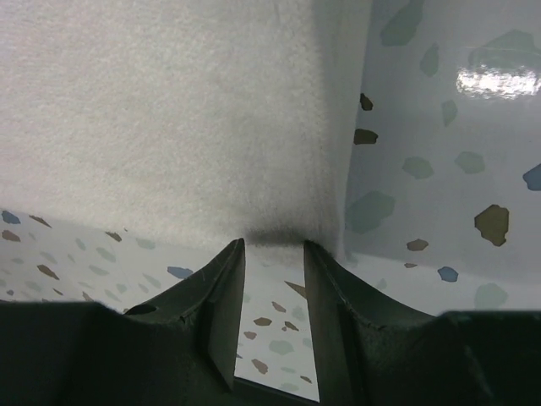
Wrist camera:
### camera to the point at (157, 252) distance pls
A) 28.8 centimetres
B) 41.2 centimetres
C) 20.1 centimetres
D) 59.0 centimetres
C

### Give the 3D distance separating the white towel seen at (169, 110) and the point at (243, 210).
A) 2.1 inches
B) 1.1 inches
A

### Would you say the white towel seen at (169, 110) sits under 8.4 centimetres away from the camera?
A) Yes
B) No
B

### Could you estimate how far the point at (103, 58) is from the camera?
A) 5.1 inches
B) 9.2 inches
A

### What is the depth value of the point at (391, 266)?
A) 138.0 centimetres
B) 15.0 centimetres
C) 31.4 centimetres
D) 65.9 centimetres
B

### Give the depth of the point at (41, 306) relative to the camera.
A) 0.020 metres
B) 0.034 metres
B

